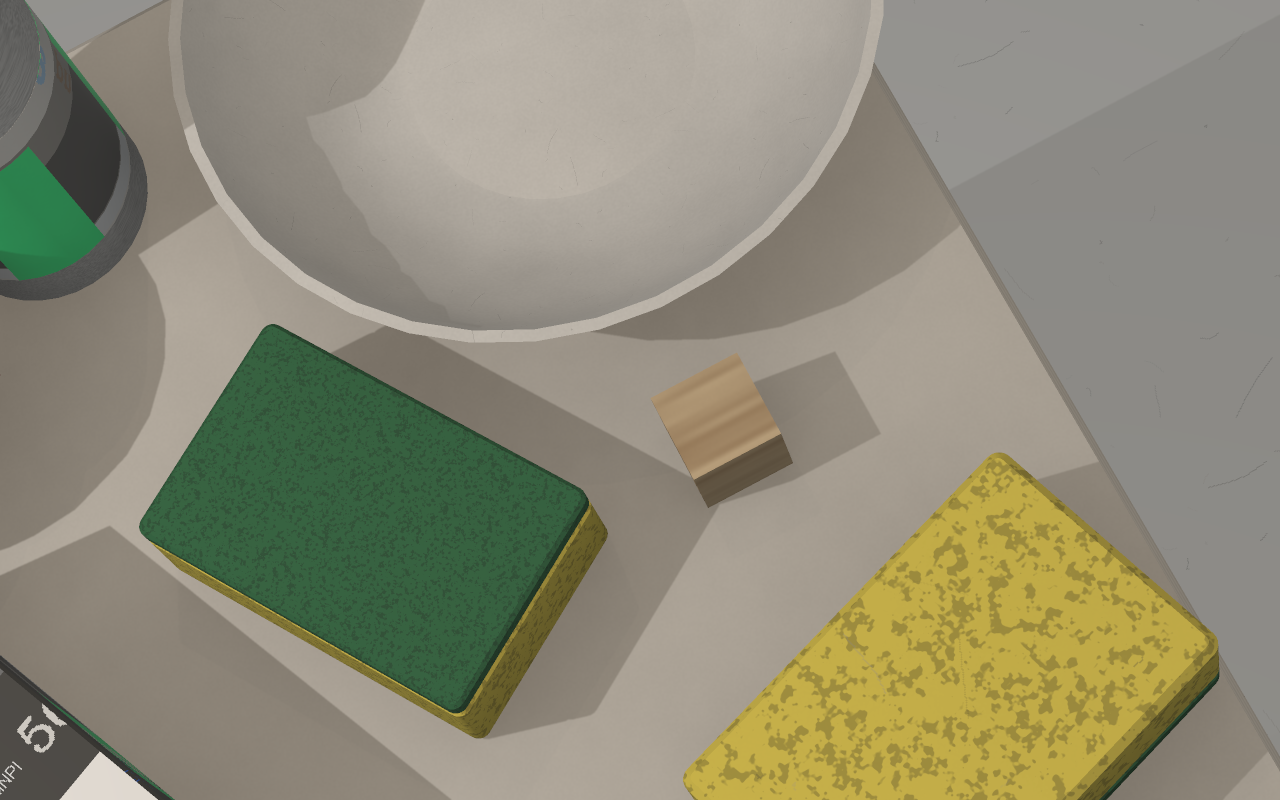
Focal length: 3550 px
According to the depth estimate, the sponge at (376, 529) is 82.2 cm from the camera.
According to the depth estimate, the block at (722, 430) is 82.6 cm from the camera.
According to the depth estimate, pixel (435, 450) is 82.6 cm from the camera.
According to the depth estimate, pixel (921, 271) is 85.5 cm from the camera.
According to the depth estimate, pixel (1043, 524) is 79.8 cm from the camera.
